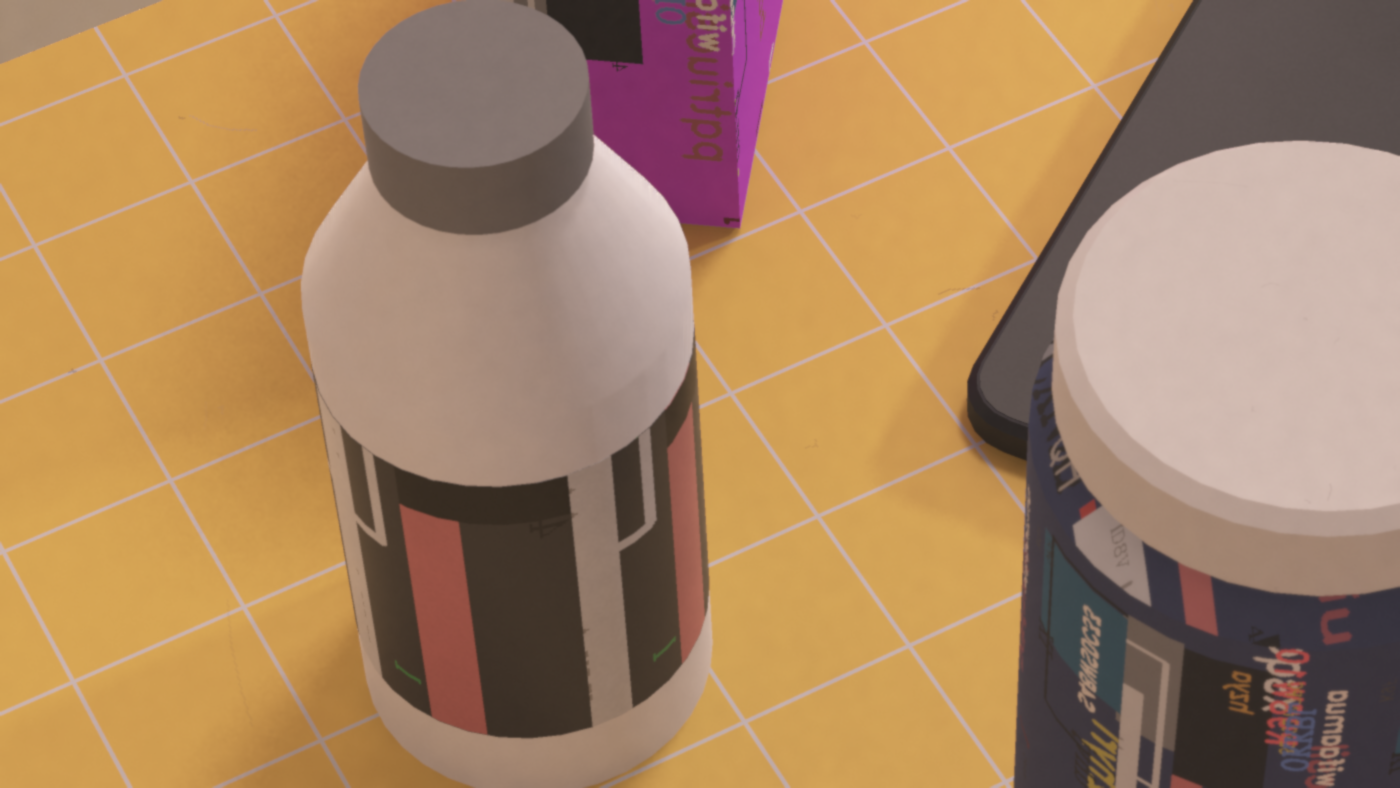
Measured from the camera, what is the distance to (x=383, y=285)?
540 mm

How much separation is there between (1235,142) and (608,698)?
0.156 m

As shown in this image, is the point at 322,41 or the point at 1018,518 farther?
the point at 322,41

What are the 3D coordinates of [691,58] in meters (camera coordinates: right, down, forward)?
(-0.001, -0.053, 0.648)

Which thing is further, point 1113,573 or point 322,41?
point 322,41

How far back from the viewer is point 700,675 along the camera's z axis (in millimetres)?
616

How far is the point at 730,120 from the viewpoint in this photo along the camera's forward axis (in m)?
0.658

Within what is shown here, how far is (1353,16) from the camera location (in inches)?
27.31

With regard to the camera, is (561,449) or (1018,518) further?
(1018,518)

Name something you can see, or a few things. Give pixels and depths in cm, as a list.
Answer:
- bottle (510, 412): 54.1 cm

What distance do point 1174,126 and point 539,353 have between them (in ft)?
0.580

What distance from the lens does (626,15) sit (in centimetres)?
64.3

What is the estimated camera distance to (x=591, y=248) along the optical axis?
53.9 cm

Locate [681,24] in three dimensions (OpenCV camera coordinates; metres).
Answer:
(-0.003, -0.058, 0.643)

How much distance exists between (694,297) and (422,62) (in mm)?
146

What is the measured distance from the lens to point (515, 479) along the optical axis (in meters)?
0.551

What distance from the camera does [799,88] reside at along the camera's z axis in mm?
699

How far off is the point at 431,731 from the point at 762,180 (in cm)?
12.9
